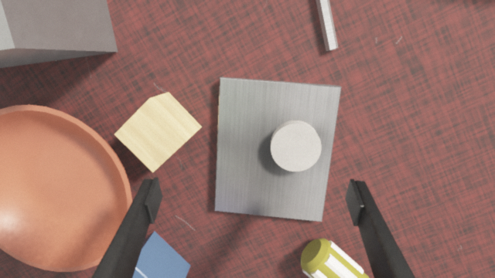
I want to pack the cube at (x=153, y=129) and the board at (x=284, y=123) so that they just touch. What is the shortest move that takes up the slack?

around 1.1 centimeters

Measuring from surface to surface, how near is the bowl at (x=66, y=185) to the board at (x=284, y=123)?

around 4.8 centimeters

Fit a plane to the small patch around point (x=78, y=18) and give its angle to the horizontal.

around 90°

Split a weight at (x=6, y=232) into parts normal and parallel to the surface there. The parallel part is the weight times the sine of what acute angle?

around 56°

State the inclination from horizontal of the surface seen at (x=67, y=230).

around 36°

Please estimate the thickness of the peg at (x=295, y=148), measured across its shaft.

around 2.7 centimeters

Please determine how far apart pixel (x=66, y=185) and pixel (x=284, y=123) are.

around 14.7 centimeters

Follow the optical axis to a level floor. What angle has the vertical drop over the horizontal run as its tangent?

around 74°

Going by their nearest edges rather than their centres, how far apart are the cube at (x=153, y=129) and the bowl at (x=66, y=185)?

around 0.9 centimeters

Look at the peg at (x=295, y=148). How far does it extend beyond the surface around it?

around 0.9 centimeters

